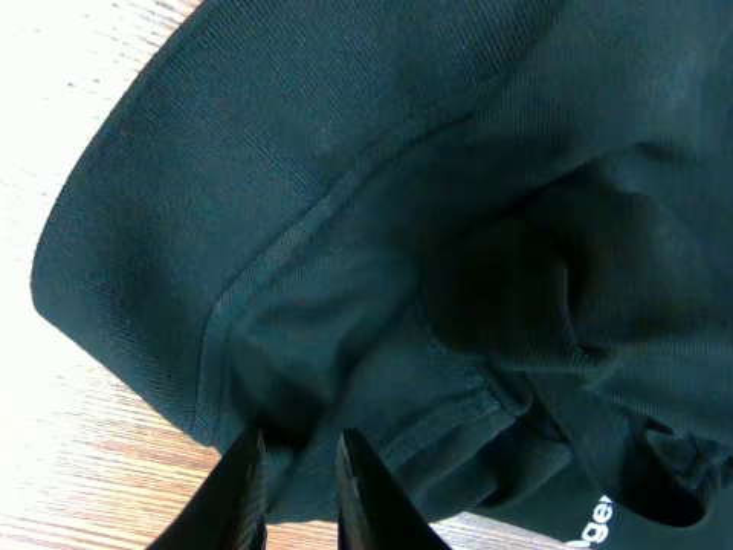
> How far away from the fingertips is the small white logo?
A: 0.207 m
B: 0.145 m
B
